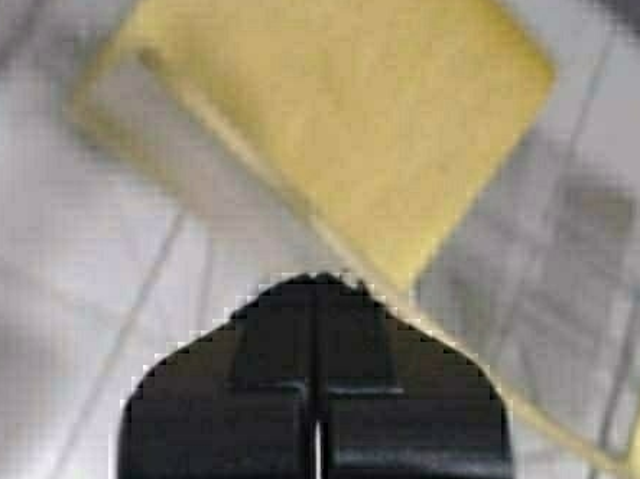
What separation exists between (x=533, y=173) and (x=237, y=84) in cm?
78.1

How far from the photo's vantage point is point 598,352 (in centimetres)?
156.3

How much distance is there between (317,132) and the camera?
880 millimetres

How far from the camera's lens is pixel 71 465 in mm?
1146

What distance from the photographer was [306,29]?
2.856 ft

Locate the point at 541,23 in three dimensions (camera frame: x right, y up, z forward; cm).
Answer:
(35.2, 34.5, 153.5)

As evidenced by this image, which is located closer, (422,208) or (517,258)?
(422,208)

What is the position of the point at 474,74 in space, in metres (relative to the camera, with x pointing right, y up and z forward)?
(0.152, 0.162, 0.945)

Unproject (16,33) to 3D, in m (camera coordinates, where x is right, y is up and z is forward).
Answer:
(-0.356, 0.242, 1.136)

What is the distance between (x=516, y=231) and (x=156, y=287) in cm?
58.9

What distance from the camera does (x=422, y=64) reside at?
0.913 metres

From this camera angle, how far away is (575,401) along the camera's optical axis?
1534 millimetres

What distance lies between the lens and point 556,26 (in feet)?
5.162

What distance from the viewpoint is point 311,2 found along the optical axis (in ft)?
2.866

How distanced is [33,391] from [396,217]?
0.505m

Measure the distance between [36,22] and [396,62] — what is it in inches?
19.04

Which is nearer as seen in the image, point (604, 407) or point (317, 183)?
point (317, 183)

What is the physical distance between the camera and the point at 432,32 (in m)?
0.925

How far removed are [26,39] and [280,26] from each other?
415mm

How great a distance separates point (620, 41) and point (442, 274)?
0.568m

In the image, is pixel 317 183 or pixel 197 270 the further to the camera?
pixel 197 270
